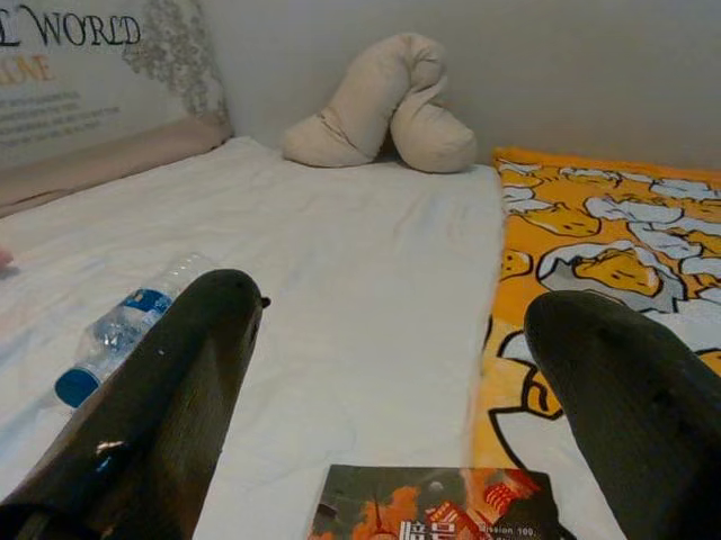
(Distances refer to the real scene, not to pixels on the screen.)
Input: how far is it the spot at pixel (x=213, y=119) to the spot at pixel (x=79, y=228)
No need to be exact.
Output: 65 centimeters
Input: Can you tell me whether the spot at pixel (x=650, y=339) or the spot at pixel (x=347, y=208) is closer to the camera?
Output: The spot at pixel (x=650, y=339)
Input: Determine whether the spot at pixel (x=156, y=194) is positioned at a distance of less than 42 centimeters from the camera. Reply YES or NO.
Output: NO
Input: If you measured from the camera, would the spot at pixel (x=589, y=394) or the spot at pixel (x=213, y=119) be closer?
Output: The spot at pixel (x=589, y=394)
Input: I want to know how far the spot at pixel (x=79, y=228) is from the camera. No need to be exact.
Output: 71 centimeters
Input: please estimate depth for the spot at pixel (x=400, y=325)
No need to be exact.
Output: 48 centimeters
